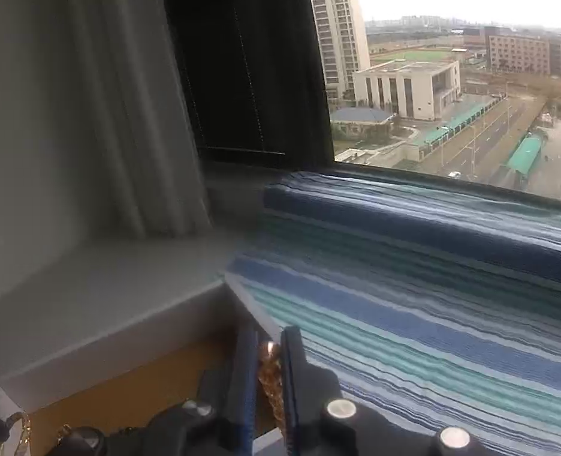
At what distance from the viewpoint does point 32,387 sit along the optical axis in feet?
1.617

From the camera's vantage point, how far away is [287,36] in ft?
2.617

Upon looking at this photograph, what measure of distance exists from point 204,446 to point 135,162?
976 mm

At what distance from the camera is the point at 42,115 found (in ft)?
2.866

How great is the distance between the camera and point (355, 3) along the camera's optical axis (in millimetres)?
695

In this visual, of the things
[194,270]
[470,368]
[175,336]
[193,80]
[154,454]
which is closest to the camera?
[154,454]

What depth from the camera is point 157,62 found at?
2.602ft

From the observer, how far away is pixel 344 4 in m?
0.708

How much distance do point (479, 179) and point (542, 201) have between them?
161 millimetres

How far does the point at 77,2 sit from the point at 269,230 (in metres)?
0.788

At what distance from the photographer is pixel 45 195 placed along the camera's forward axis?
950 millimetres

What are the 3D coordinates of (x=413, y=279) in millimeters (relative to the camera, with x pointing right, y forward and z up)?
(267, 706, -104)

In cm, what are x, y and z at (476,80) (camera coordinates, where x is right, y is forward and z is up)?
(41.6, 65.7, 31.2)

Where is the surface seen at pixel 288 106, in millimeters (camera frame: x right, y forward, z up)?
(21, 908, 309)

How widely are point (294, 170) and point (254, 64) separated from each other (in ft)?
1.001

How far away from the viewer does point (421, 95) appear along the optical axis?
0.745 metres

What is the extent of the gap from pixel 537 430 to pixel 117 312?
835 millimetres

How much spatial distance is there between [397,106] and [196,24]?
1.977 ft

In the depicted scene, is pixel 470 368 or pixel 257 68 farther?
pixel 257 68

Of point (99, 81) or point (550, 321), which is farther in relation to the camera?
point (99, 81)

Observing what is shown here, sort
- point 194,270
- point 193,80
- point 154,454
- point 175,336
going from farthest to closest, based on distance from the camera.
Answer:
point 193,80
point 194,270
point 175,336
point 154,454

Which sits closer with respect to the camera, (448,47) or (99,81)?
(448,47)

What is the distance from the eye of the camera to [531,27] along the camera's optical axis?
0.513m
